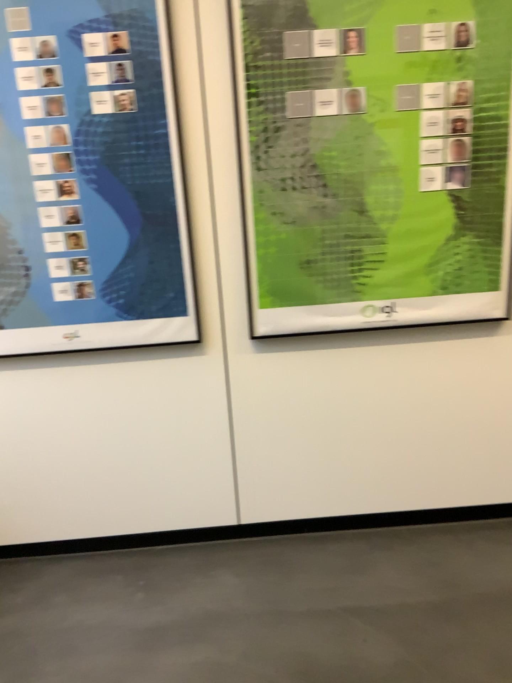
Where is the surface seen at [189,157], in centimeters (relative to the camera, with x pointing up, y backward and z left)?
(56, -182, 21)

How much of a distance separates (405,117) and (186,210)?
757 mm

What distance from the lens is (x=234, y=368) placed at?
2057 mm

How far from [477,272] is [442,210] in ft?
0.83

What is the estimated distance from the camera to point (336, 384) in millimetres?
2088

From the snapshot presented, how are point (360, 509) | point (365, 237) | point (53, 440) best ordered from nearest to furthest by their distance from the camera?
point (365, 237) → point (53, 440) → point (360, 509)

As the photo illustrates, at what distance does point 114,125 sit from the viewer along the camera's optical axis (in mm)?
1776

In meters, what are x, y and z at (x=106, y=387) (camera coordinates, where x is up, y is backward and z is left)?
(-0.19, -2.06, 0.53)

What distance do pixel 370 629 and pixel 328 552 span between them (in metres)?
0.40

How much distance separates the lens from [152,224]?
73.7 inches

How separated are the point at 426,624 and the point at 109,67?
199 centimetres

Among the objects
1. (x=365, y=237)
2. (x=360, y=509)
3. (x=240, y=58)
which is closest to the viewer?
(x=240, y=58)

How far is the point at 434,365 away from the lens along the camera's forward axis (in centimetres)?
208

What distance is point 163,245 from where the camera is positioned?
1896 millimetres

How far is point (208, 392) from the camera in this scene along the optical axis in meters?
2.08

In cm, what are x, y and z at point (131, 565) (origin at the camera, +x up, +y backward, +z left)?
(-87, -215, 47)

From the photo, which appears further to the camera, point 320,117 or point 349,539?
point 349,539

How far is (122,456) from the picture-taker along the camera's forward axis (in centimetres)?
214

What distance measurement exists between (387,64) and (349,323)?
2.73 ft

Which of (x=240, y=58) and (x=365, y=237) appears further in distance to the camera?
(x=365, y=237)

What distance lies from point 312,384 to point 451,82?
109 cm

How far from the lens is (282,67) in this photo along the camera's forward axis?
175 centimetres

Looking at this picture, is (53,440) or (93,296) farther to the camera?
(53,440)
